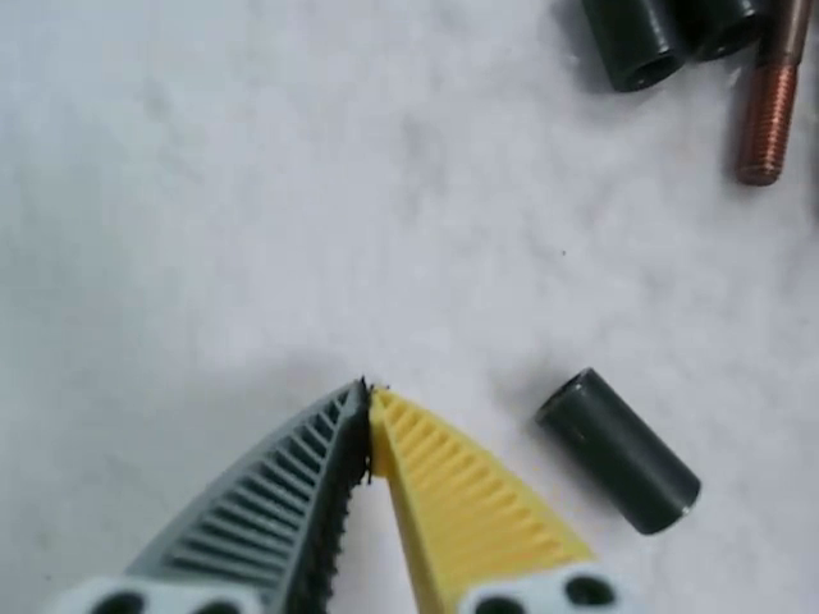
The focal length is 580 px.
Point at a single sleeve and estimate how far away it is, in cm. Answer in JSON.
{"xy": [617, 450], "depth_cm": 12.3}
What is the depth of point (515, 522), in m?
0.089
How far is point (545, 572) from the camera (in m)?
0.079
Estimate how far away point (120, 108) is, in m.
0.162
